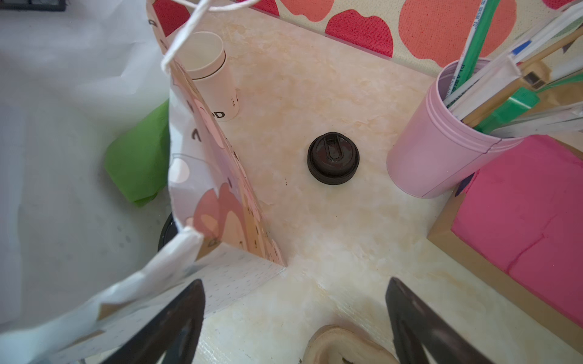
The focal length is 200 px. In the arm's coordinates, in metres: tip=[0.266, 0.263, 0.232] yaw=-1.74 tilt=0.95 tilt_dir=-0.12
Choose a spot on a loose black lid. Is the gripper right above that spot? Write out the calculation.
Loose black lid: pixel (332, 157)
Spot straight below the gripper: (303, 290)
Error right in the image: about 0.052 m
Error up in the image: about 0.185 m
Image right, in the arm's axes = (cos(yaw), sin(yaw)) = (cos(-1.74), sin(-1.74)) = (-0.168, -0.986)
Image up, in the arm's axes = (-sin(yaw), cos(yaw)) = (0.986, -0.168)
Move = error right * image right + error up * image up = 0.052 * (-0.168, -0.986) + 0.185 * (0.986, -0.168) = (0.174, -0.082) m
Goal = tip + move = (0.266, 0.263) + (0.174, -0.082) = (0.440, 0.181) m
Distance to move = sqrt(0.174^2 + (-0.082)^2) = 0.192 m
Lined up (within 0.02 m)? 0.192 >= 0.02, so no
